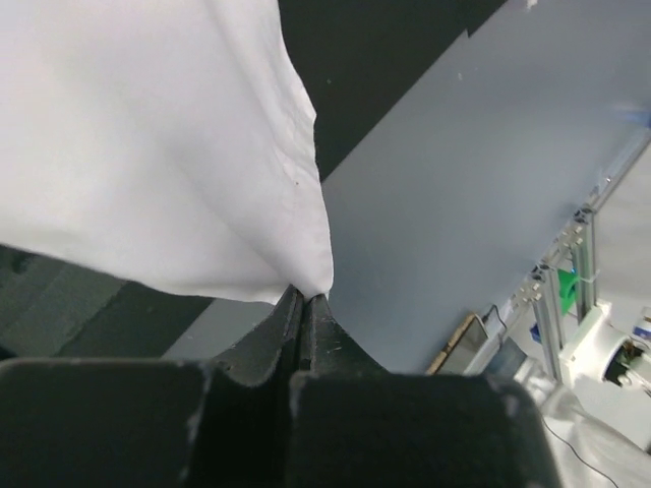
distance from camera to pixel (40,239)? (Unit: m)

Somewhere near 0.180 m.

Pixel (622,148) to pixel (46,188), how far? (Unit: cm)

It comes to 76.6 cm.

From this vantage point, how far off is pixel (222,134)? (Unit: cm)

19.0 cm.

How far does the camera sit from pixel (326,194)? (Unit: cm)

30.8 cm.

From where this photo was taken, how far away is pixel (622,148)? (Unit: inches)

I'd estimate 24.8 in.

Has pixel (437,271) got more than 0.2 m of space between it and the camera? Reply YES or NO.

YES

